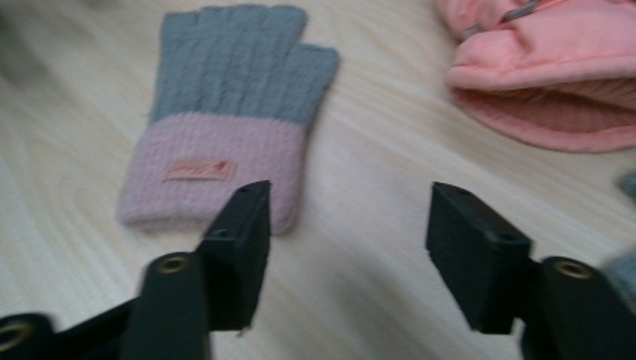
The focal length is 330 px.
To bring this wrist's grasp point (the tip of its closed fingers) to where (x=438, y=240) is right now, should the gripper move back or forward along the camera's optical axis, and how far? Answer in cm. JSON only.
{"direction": "back", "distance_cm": 2.2}

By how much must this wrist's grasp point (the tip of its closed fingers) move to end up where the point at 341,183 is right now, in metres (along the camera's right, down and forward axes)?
(0.002, -0.005, 0.043)

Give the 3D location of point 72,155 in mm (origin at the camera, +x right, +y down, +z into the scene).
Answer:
(-132, -13, 174)

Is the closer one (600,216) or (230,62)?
(600,216)

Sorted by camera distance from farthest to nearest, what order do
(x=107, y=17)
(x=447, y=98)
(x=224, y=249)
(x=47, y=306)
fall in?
(x=107, y=17) → (x=447, y=98) → (x=47, y=306) → (x=224, y=249)

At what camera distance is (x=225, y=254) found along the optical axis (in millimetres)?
69

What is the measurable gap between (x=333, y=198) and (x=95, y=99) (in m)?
0.16

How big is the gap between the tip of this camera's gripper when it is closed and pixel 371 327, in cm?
5.3

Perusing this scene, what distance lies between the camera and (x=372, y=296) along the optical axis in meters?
0.13

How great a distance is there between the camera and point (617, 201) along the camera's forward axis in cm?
14.2

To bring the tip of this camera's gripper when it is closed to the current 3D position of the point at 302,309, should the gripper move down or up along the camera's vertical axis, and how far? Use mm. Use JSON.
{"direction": "down", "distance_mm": 45}

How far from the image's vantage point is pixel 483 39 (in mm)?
145

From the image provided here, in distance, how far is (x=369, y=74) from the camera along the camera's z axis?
189 millimetres

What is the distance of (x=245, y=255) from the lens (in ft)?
0.23

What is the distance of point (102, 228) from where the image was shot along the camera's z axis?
0.15 meters

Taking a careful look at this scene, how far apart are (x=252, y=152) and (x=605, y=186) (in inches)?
6.36

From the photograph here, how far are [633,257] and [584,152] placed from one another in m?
0.05

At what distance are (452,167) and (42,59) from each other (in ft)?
0.87

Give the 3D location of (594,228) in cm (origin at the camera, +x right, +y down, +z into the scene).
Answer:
(11.7, 2.1, 13.7)

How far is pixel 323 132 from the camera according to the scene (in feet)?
0.56

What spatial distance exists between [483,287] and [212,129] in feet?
0.45

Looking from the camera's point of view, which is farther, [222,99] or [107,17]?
[107,17]

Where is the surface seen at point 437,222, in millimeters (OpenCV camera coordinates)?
(33, 12, 91)

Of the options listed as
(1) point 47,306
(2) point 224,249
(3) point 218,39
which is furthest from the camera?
(3) point 218,39

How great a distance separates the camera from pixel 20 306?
0.14m

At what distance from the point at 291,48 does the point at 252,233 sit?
0.497 ft

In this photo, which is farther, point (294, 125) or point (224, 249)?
point (294, 125)
